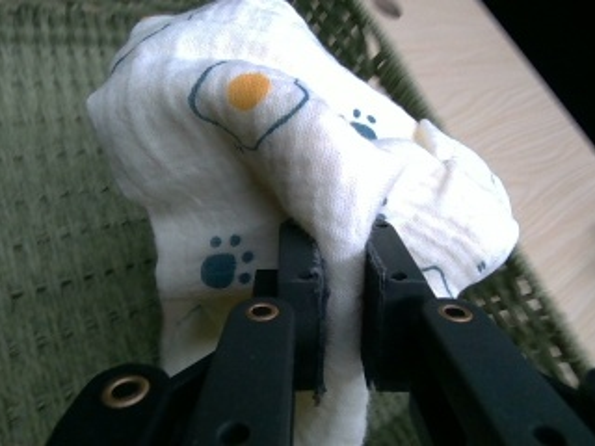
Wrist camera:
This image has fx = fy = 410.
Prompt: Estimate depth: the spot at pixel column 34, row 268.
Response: Roughly 19.8 cm from the viewpoint.

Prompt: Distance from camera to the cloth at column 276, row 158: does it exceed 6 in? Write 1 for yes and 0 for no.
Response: 0

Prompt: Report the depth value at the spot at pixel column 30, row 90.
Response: That's 23.9 cm.

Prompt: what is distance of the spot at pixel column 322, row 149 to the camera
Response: It's 8.8 cm away.

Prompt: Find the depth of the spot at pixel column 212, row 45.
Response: The depth is 9.9 cm.

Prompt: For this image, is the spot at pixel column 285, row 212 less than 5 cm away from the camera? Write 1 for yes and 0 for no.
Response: 0

